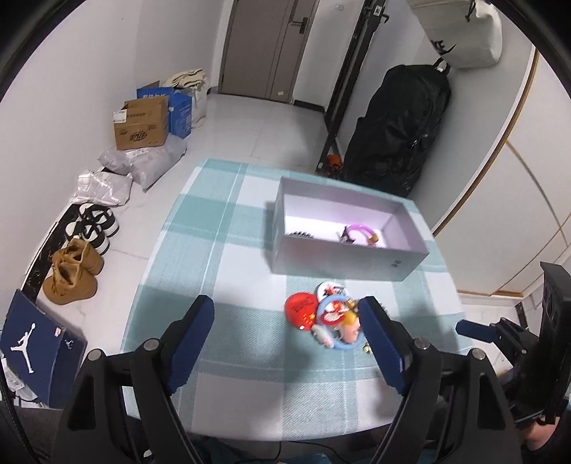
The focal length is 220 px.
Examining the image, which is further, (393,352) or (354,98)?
(354,98)

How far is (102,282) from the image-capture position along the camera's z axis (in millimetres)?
545

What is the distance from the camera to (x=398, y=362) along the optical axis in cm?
6.3

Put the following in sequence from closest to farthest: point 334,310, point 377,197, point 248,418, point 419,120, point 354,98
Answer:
point 248,418, point 334,310, point 377,197, point 419,120, point 354,98

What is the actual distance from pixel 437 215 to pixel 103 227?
104.4cm

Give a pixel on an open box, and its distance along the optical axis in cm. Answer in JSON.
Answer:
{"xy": [342, 255], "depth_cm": 21.5}

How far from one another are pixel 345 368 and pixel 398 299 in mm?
120

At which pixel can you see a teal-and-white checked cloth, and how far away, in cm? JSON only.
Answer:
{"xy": [228, 257], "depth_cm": 23.7}

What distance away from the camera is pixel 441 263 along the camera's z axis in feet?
1.015

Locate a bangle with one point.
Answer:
(360, 233)

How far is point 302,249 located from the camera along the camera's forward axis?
20.6cm

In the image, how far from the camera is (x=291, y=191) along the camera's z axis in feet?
0.886

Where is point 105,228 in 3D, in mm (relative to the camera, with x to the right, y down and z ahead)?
(-661, -53, 609)

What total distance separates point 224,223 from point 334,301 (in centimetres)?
16.0

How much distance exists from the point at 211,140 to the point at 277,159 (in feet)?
1.485

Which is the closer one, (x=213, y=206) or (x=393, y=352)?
(x=393, y=352)

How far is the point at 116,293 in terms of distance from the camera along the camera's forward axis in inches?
21.48

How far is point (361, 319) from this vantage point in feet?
0.338

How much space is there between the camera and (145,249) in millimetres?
671

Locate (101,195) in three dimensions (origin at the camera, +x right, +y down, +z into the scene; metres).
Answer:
(-0.775, -0.201, 0.670)
